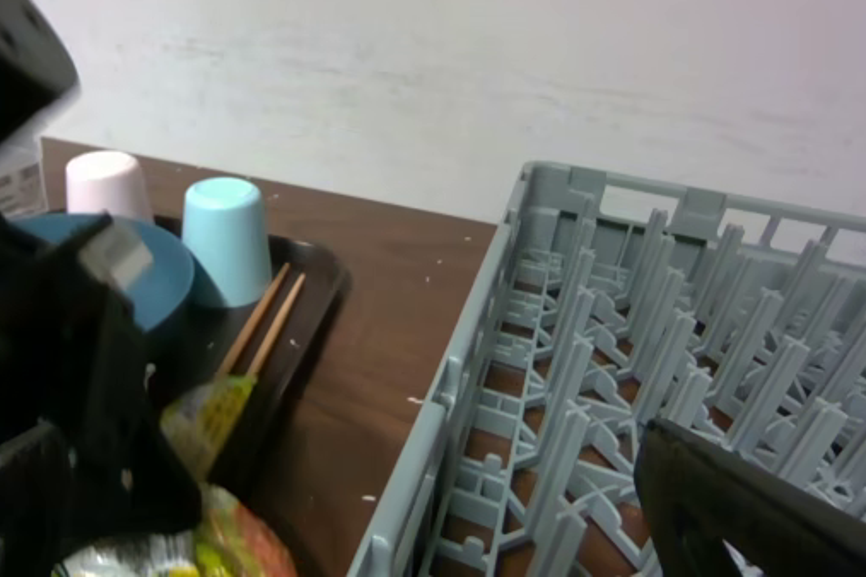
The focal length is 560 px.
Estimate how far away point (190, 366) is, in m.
0.37
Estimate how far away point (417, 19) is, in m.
0.55
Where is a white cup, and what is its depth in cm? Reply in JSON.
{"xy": [105, 174], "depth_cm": 43.9}
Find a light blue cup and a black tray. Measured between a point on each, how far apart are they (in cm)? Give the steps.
Light blue cup: at (226, 238), depth ≈ 40.8 cm
Black tray: at (202, 330), depth ≈ 40.6 cm
Offset across the image ≈ 7.0 cm
Depth offset = 40.8 − 40.6 = 0.2 cm
Distance = √(offset across the image² + depth offset²) = √(7.0² + 0.2²) = 7.0 cm
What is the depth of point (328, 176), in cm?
66.0
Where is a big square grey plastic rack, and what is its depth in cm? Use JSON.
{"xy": [651, 318], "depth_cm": 36.6}
